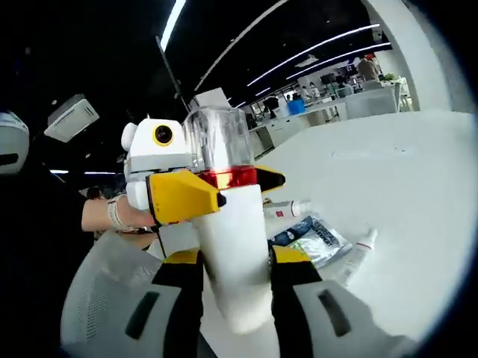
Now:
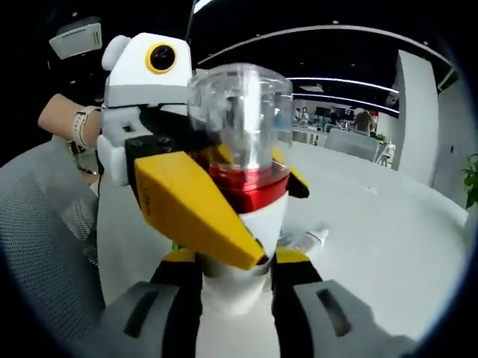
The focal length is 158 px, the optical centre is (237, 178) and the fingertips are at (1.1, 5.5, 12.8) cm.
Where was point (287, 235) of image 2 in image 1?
[343, 253]
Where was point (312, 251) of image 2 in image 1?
[363, 262]
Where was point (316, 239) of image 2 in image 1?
[366, 248]
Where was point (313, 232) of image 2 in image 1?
[362, 241]
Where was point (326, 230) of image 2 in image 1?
[374, 232]
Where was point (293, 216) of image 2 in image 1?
[343, 225]
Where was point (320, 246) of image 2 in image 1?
[370, 253]
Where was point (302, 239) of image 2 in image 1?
[354, 253]
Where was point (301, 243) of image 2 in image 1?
[354, 257]
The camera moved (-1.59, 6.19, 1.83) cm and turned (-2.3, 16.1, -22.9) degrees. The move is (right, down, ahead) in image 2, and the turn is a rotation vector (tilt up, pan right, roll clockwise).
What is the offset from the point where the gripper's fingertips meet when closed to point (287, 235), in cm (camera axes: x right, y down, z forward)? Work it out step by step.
Match in image 1: (343, 253)
Lens distortion: too large to triangulate
Depth by eye ~ 20.2 cm
Right of the camera ~ 7.0 cm
Down from the camera ~ 7.9 cm
From the fingertips = (right, down, depth) - fingertips = (7.0, 7.9, 20.2) - (1.1, 5.5, 12.8) = (5.9, 2.4, 7.4) cm
Is that point where the fingertips would close? no
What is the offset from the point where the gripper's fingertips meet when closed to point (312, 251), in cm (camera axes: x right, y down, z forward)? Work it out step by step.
Match in image 1: (363, 262)
Lens distortion: too large to triangulate
Depth by eye ~ 14.3 cm
Right of the camera ~ 8.2 cm
Down from the camera ~ 7.9 cm
From the fingertips = (right, down, depth) - fingertips = (8.2, 7.9, 14.3) - (1.1, 5.5, 12.8) = (7.1, 2.4, 1.5) cm
Is that point where the fingertips would close? no
